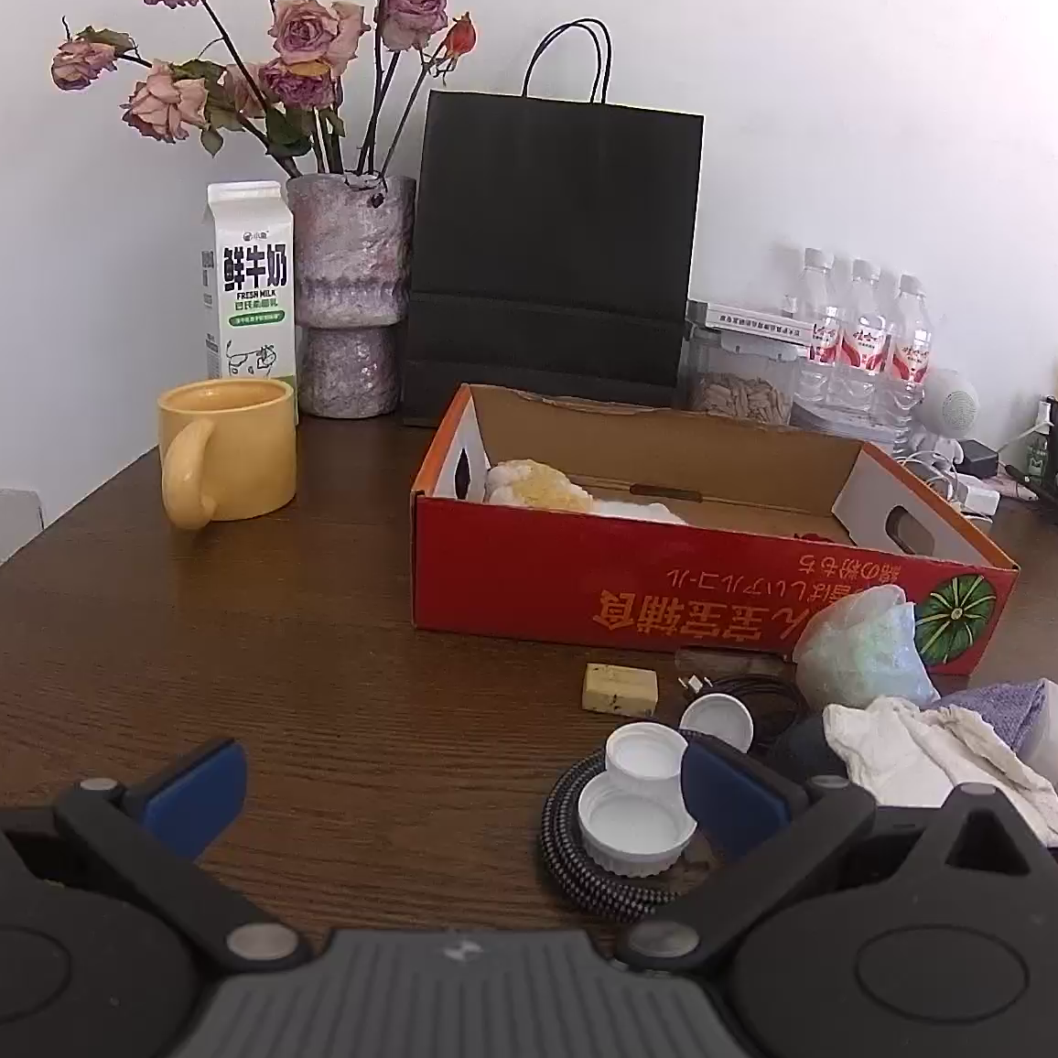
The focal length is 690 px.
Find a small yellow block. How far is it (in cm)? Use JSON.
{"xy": [620, 686], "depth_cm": 28.1}
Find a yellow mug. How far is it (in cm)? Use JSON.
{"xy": [227, 462], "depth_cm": 40.8}
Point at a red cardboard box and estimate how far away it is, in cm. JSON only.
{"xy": [698, 595], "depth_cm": 30.4}
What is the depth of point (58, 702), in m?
0.26
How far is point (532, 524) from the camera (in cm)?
29.5
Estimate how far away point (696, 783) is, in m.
0.12
